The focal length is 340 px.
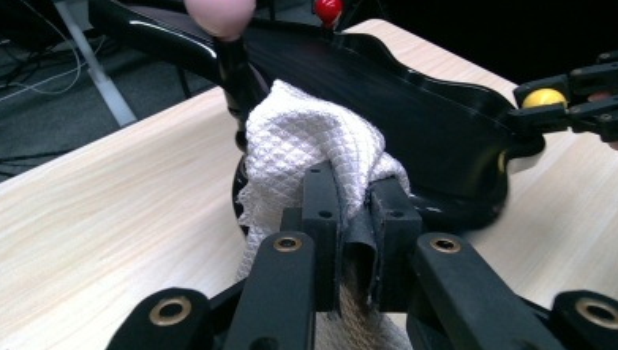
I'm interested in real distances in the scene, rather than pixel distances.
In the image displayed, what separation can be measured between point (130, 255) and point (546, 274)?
41.5cm

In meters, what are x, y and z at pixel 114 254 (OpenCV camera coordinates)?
(-0.197, 0.080, 0.348)

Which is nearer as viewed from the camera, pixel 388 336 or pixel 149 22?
pixel 388 336

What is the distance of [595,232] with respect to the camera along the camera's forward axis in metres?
0.36

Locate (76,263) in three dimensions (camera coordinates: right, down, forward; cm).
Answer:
(-23.1, 8.8, 34.2)

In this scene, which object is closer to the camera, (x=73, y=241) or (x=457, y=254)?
(x=457, y=254)

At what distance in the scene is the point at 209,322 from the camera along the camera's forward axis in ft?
0.20

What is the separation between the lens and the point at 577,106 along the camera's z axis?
9.78 inches

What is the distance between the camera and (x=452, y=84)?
33.5cm

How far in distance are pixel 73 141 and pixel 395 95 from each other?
1.43 meters

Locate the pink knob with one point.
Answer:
(220, 7)

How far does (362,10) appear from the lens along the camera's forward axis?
146.6 centimetres

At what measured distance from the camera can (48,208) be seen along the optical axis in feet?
1.27

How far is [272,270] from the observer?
64mm

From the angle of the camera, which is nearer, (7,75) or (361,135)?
(361,135)

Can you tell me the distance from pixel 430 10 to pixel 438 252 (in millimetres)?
1336

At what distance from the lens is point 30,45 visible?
5.407 feet

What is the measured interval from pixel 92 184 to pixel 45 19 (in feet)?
5.39

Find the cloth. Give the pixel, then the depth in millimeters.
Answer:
(310, 146), 117 millimeters
